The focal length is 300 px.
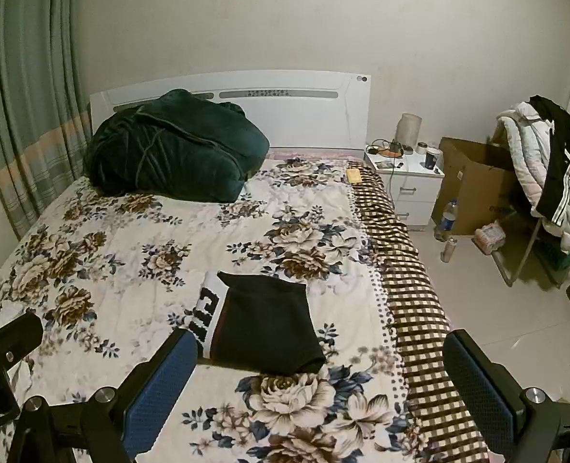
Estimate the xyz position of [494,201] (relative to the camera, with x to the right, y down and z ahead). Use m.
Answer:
(1.325, -0.215, 1.560)

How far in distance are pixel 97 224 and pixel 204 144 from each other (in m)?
0.572

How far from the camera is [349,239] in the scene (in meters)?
0.977

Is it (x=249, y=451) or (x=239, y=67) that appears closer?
(x=249, y=451)

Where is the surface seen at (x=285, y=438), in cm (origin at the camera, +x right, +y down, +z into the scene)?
(-0.9, 39.4, 47.2)

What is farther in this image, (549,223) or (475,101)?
(475,101)

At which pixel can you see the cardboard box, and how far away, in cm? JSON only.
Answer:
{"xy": [475, 180], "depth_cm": 149.7}

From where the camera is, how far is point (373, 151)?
173.7cm

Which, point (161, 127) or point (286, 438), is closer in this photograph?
point (286, 438)

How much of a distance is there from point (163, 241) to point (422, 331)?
848 mm

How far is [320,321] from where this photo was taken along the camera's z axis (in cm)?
70.5

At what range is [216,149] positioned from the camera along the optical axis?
4.083ft

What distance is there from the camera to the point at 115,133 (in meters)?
1.202

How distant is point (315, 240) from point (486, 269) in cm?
131.3

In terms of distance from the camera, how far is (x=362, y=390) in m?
0.551

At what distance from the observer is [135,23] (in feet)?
4.384

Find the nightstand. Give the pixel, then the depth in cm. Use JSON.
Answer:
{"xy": [410, 182], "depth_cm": 159.7}

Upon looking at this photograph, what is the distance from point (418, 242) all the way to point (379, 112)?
86.6cm

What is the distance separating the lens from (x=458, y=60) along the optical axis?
1467 millimetres
